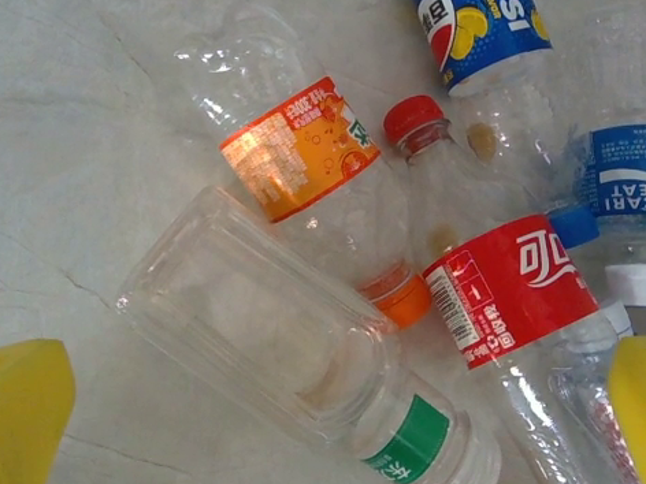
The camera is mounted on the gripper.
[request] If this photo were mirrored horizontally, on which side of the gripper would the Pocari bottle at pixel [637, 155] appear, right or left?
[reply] left
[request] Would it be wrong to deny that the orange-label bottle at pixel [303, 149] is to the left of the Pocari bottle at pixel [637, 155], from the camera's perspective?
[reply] yes
